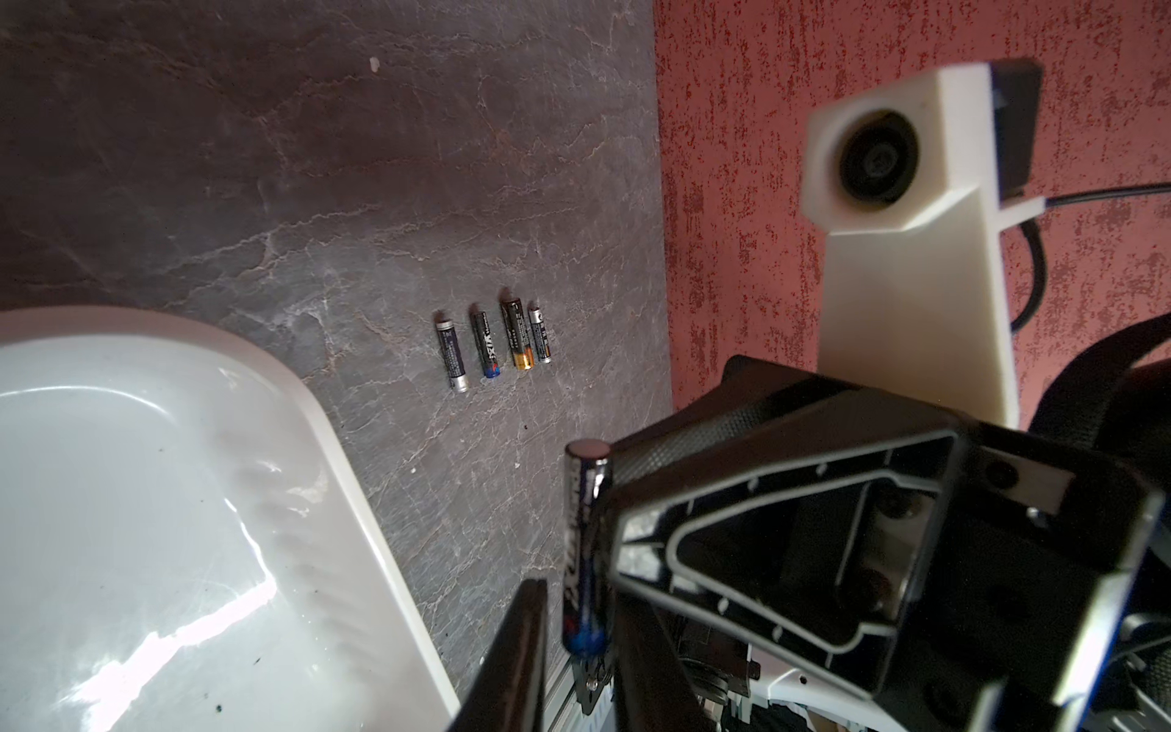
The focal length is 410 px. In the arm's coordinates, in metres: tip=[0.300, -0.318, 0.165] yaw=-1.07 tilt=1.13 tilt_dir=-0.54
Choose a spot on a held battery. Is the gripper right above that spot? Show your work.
Held battery: at (583, 553)
Spot straight below the gripper: (351, 526)
Error right in the image: about -0.012 m (measured in the arm's xy plane; from this camera angle, the point appears right of the landing spot)
Error up in the image: about 0.014 m (measured in the arm's xy plane; from this camera angle, the point appears below the landing spot)
Image right, in the arm's axes = (cos(yaw), sin(yaw)) = (cos(-1.07), sin(-1.07)) = (0.480, -0.877)
Image up, in the arm's axes = (-sin(yaw), cos(yaw)) = (0.877, 0.480)
Move = error right * image right + error up * image up = -0.012 * (0.480, -0.877) + 0.014 * (0.877, 0.480) = (0.007, 0.017) m
Target = tip + move = (0.300, -0.318) + (0.007, 0.017) = (0.307, -0.301) m
Length of the move = sqrt(0.007^2 + 0.017^2) = 0.018 m
Lined up (within 0.02 m)? 0.018 < 0.02, so yes
